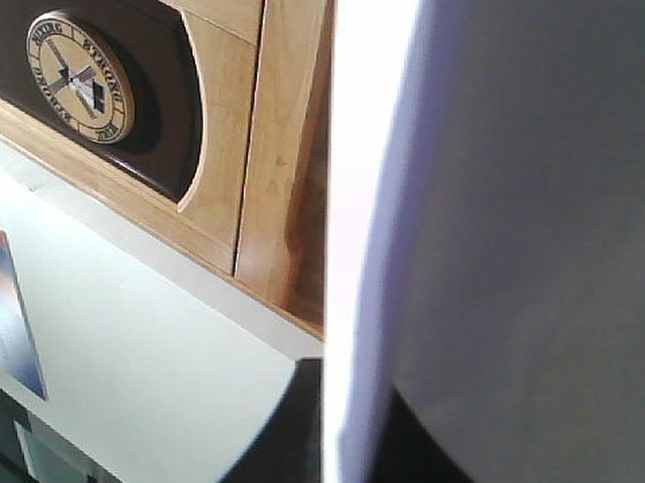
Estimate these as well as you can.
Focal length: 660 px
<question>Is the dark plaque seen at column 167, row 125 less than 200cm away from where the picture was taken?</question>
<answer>Yes.</answer>
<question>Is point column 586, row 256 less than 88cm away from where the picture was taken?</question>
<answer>Yes.</answer>
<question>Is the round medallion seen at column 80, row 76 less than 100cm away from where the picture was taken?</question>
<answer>Yes.</answer>
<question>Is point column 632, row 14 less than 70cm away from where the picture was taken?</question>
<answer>Yes.</answer>
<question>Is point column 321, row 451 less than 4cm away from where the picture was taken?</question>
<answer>No.</answer>
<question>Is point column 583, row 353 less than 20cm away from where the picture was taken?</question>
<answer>No.</answer>
